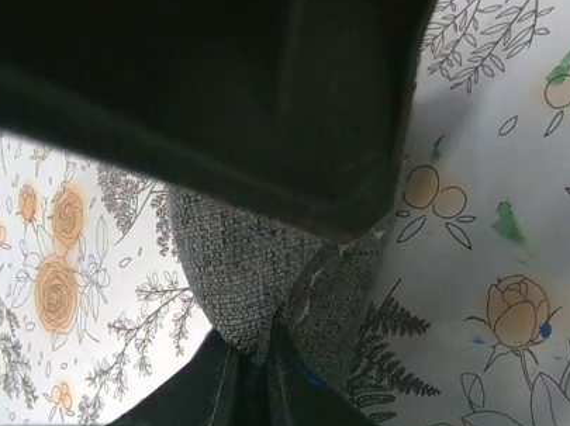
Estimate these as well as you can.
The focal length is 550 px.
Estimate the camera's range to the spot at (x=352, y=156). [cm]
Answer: Roughly 7.0cm.
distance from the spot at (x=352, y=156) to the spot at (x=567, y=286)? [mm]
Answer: Estimated: 99mm.
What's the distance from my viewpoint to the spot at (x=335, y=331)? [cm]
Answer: Estimated at 15.4cm.
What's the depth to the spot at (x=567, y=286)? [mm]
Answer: Depth: 142mm.
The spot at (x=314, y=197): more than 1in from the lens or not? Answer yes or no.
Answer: Yes
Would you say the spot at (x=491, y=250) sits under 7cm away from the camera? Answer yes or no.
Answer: No
